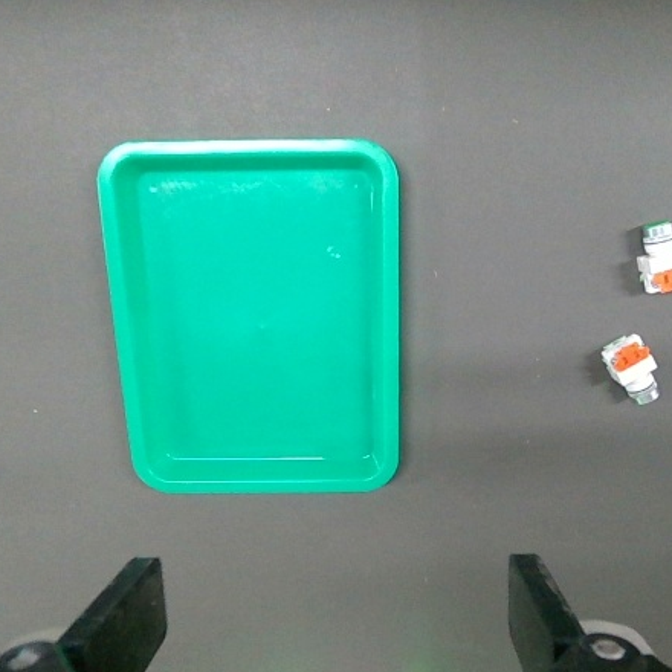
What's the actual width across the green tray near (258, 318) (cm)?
about 26.8 cm
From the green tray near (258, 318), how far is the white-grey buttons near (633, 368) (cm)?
about 36.1 cm
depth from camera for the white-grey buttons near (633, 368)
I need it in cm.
about 55.9 cm
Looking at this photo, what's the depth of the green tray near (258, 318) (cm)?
about 57.5 cm
